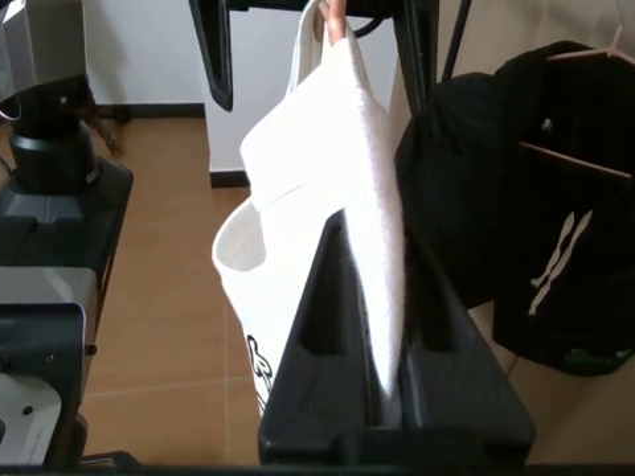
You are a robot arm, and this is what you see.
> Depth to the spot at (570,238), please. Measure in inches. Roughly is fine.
21 in
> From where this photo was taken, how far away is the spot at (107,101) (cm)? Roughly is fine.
226 cm
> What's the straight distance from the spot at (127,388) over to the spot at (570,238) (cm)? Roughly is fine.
121 cm
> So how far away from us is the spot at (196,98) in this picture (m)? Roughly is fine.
2.35 m
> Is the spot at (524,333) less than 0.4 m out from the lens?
no
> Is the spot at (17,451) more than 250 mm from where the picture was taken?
yes
